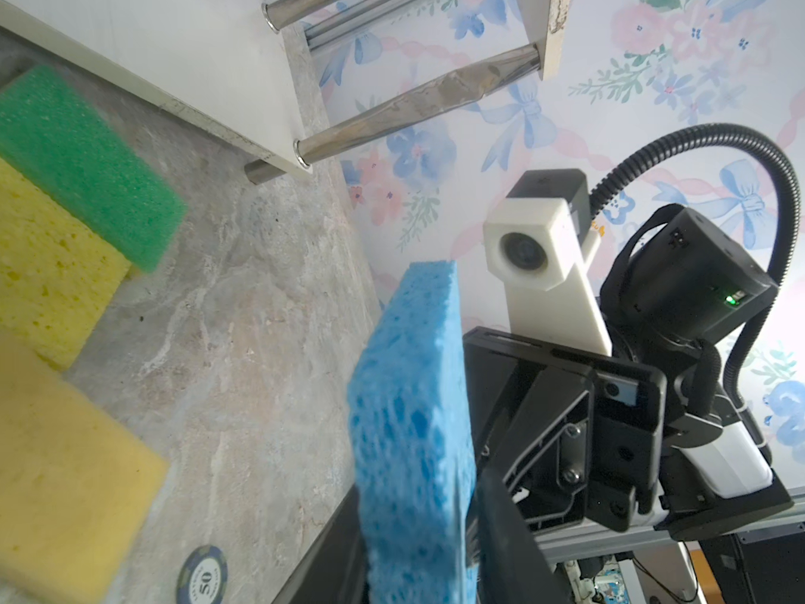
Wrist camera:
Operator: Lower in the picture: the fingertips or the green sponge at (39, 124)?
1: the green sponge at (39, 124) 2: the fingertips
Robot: 2: the fingertips
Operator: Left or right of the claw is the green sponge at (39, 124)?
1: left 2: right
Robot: 1: left
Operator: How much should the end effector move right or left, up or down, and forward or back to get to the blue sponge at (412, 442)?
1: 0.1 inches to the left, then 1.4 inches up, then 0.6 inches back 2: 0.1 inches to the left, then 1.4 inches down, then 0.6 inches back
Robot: 1: 0.1 inches to the left, then 1.4 inches up, then 0.6 inches back
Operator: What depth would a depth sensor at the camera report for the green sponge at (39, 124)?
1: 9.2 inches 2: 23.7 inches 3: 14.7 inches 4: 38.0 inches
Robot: 1: 9.2 inches
